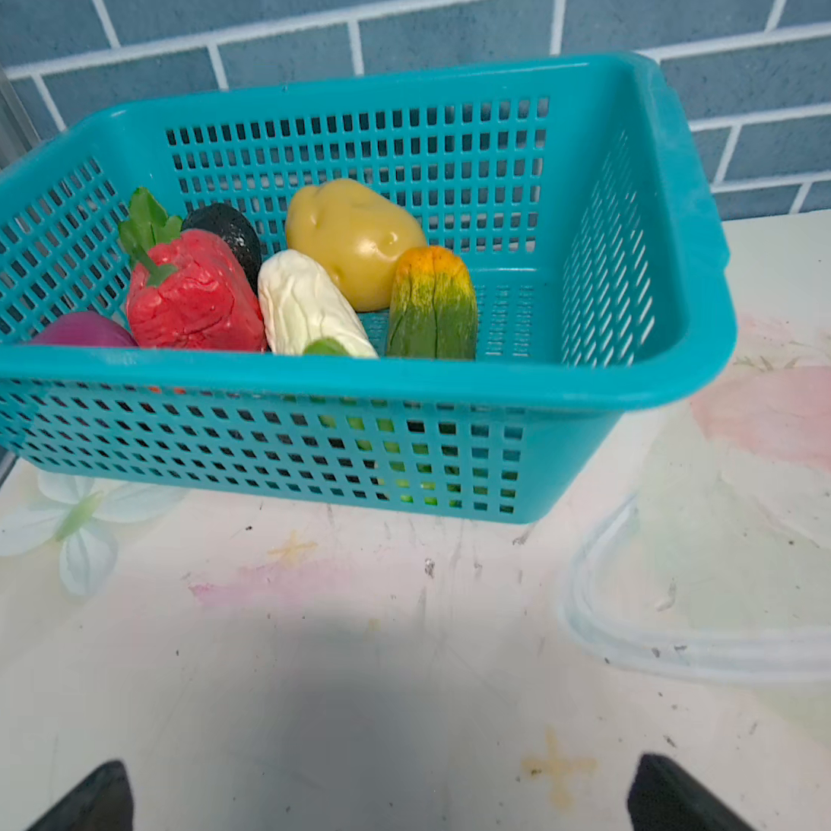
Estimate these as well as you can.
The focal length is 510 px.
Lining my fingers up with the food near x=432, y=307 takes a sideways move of 3.0 centimeters right.
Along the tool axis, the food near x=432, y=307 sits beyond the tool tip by 21.1 centimeters.
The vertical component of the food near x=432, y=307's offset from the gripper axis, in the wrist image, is 4.6 centimeters up.
